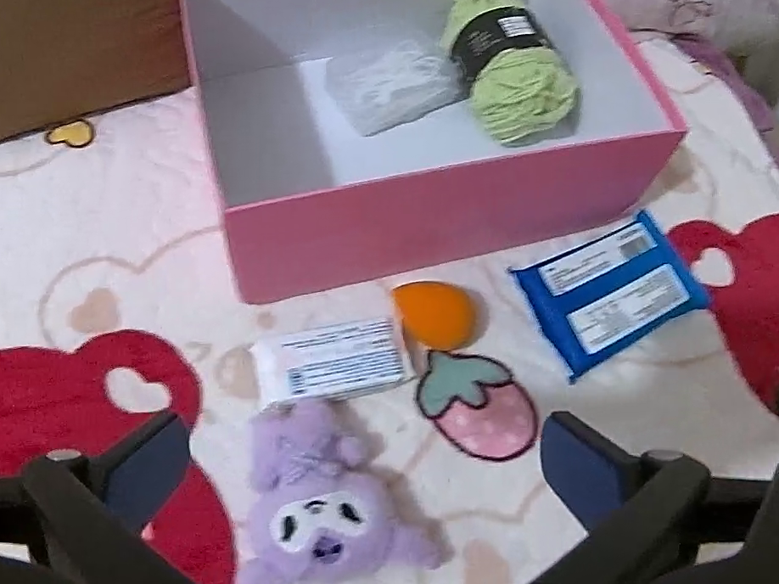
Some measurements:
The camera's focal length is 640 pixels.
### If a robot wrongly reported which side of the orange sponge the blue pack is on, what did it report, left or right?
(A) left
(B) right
(A) left

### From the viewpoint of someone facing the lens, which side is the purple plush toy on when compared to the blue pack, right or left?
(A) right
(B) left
(A) right

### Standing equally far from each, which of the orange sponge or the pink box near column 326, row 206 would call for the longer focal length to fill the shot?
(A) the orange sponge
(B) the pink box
(A) the orange sponge

